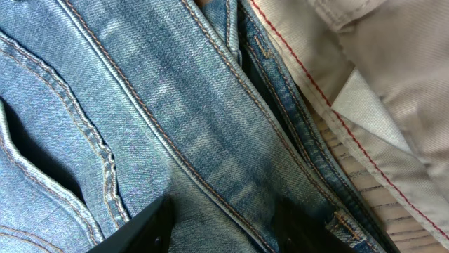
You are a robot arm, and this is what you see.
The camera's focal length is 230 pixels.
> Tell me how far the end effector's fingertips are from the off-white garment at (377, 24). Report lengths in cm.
8.1
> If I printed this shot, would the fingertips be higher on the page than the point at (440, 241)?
yes
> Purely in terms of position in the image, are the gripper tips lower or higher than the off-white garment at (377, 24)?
lower
